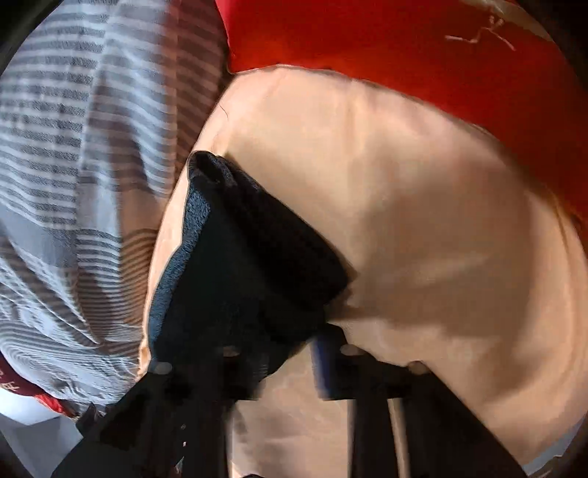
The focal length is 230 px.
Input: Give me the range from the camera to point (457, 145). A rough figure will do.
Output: 9 cm.
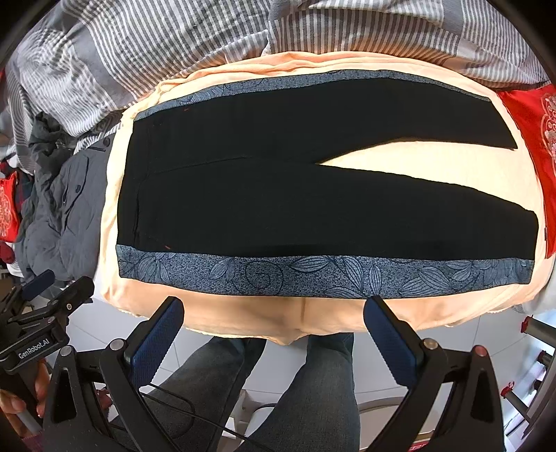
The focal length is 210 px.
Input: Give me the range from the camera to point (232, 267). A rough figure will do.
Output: 28 cm.
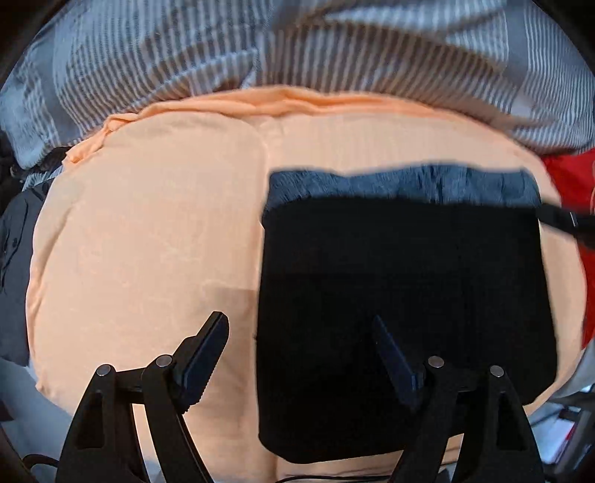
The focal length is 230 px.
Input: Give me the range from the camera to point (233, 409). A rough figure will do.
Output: 17 cm.
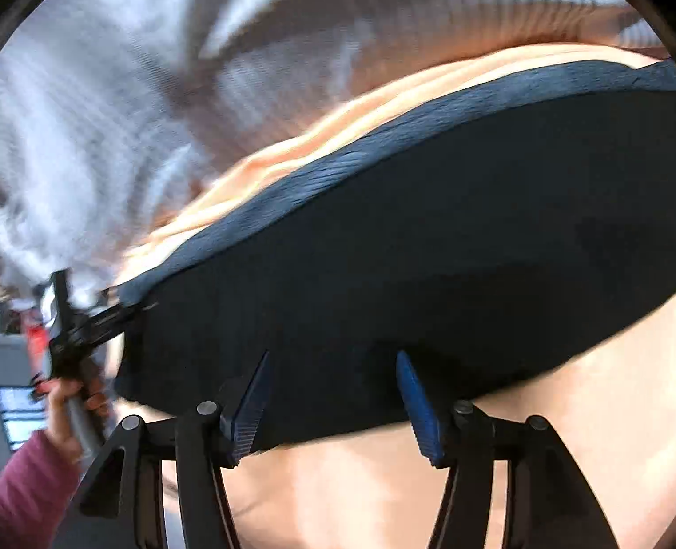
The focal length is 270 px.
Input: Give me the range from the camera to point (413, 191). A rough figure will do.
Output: 16 cm.
